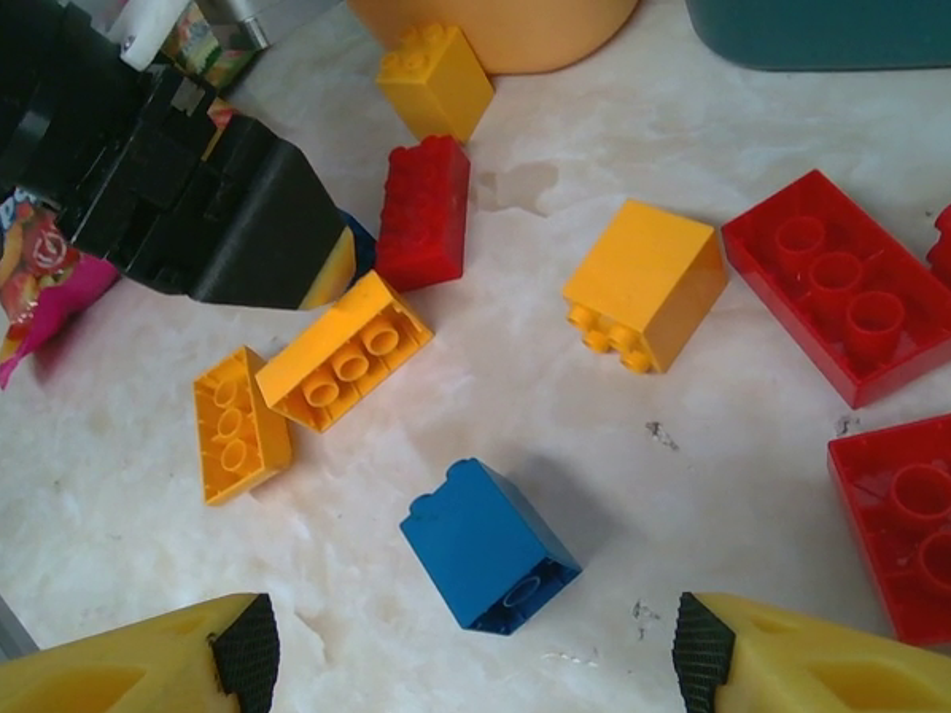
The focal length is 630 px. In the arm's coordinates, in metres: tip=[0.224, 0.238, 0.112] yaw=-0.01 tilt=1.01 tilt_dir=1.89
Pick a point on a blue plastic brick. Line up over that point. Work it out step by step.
Blue plastic brick: at (496, 564)
Spot straight below the gripper: (643, 664)
Error right in the picture ≈ -0.029 m
Error up in the picture ≈ 0.025 m
Picture right, in the arm's axes = (cos(yaw), sin(yaw)) = (cos(-0.01), sin(-0.01)) = (1.000, -0.010)
Picture up, in the arm's axes = (-sin(yaw), cos(yaw)) = (0.010, 1.000)
Move = error right * picture right + error up * picture up = -0.029 * (1.000, -0.010) + 0.025 * (0.010, 1.000) = (-0.029, 0.025) m
Goal = tip + move = (0.224, 0.238) + (-0.029, 0.025) = (0.195, 0.263) m
Length of the move = sqrt((-0.029)^2 + 0.025^2) = 0.038 m
Lined up before moving (within 0.02 m)? 0.038 >= 0.02, so no
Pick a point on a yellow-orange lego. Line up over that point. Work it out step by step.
Yellow-orange lego: at (649, 282)
Spot straight below the gripper: (643, 664)
Error right in the picture ≈ 0.023 m
Error up in the picture ≈ 0.100 m
Picture right, in the arm's axes = (cos(yaw), sin(yaw)) = (cos(-0.01), sin(-0.01)) = (1.000, -0.010)
Picture up, in the arm's axes = (-sin(yaw), cos(yaw)) = (0.010, 1.000)
Move = error right * picture right + error up * picture up = 0.023 * (1.000, -0.010) + 0.100 * (0.010, 1.000) = (0.024, 0.100) m
Goal = tip + move = (0.224, 0.238) + (0.024, 0.100) = (0.248, 0.338) m
Length of the move = sqrt(0.024^2 + 0.100^2) = 0.103 m
Lined up before moving (within 0.02 m)? 0.103 >= 0.02, so no
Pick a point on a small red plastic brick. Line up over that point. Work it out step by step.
Small red plastic brick: at (422, 234)
Spot straight below the gripper: (643, 664)
Error right in the picture ≈ -0.062 m
Error up in the picture ≈ 0.157 m
Picture right, in the arm's axes = (cos(yaw), sin(yaw)) = (cos(-0.01), sin(-0.01)) = (1.000, -0.010)
Picture up, in the arm's axes = (-sin(yaw), cos(yaw)) = (0.010, 1.000)
Move = error right * picture right + error up * picture up = -0.062 * (1.000, -0.010) + 0.157 * (0.010, 1.000) = (-0.060, 0.158) m
Goal = tip + move = (0.224, 0.238) + (-0.060, 0.158) = (0.164, 0.396) m
Length of the move = sqrt((-0.060)^2 + 0.158^2) = 0.169 m
Lined up before moving (within 0.02 m)? 0.169 >= 0.02, so no
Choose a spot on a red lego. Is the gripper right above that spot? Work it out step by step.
Red lego: at (853, 298)
Spot straight below the gripper: (643, 664)
Error right in the picture ≈ 0.073 m
Error up in the picture ≈ 0.086 m
Picture right, in the arm's axes = (cos(yaw), sin(yaw)) = (cos(-0.01), sin(-0.01)) = (1.000, -0.010)
Picture up, in the arm's axes = (-sin(yaw), cos(yaw)) = (0.010, 1.000)
Move = error right * picture right + error up * picture up = 0.073 * (1.000, -0.010) + 0.086 * (0.010, 1.000) = (0.074, 0.085) m
Goal = tip + move = (0.224, 0.238) + (0.074, 0.085) = (0.298, 0.323) m
Length of the move = sqrt(0.074^2 + 0.085^2) = 0.113 m
Lined up (within 0.02 m)? 0.113 >= 0.02, so no
